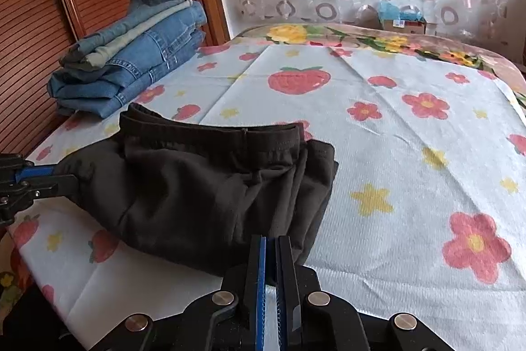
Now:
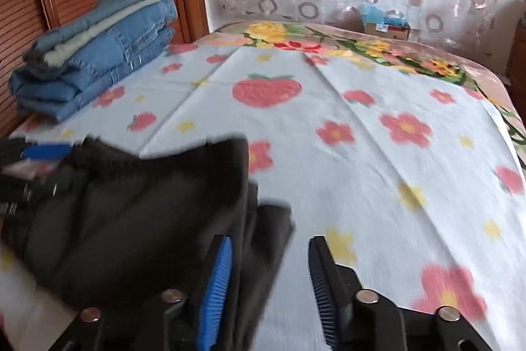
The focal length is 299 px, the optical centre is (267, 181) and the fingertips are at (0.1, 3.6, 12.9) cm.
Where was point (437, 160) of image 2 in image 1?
[455, 129]
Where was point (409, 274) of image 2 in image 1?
[440, 220]
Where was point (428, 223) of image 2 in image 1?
[452, 179]
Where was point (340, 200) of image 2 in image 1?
[373, 162]
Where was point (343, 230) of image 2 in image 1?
[378, 185]
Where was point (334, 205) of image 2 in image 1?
[368, 166]
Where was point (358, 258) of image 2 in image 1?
[394, 208]
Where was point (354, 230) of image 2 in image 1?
[389, 185]
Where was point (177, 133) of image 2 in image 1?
[221, 119]
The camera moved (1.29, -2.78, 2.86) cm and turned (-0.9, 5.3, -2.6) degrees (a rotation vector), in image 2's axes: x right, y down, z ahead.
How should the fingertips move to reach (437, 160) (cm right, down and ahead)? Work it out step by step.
Same point in image 1: (455, 129)
Lens distortion: too large to triangulate
Estimated depth ≈ 22.6 cm
Right of the camera ≈ 14.6 cm
Down from the camera ≈ -1.8 cm
Offset = (right, down, depth) - fingertips = (14.6, -1.8, 22.6) - (0.1, 3.6, 12.9) = (14.5, -5.4, 9.7) cm
Between the fingers? no
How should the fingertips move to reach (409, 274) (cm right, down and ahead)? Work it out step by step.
Same point in image 1: (440, 220)
Lens distortion: too large to triangulate
Estimated depth ≈ 15.9 cm
Right of the camera ≈ 8.6 cm
Down from the camera ≈ 5.6 cm
Offset = (right, down, depth) - fingertips = (8.6, 5.6, 15.9) - (0.1, 3.6, 12.9) = (8.5, 2.0, 3.0) cm
Between the fingers? no
